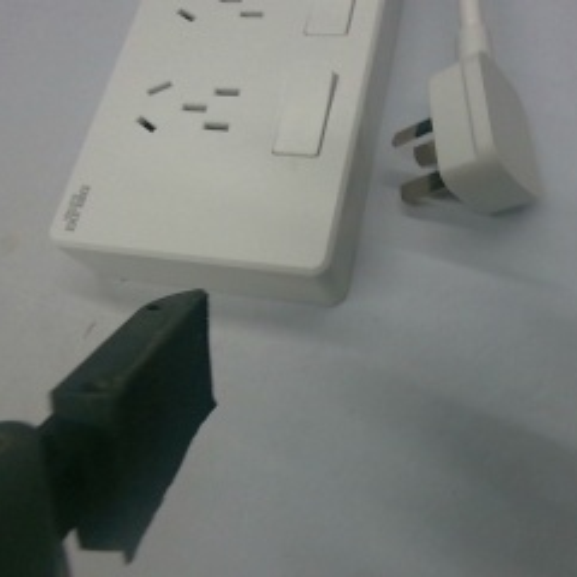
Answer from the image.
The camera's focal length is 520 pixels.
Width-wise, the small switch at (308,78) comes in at 1.3 centimetres.
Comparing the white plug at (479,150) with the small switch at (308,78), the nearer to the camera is the white plug.
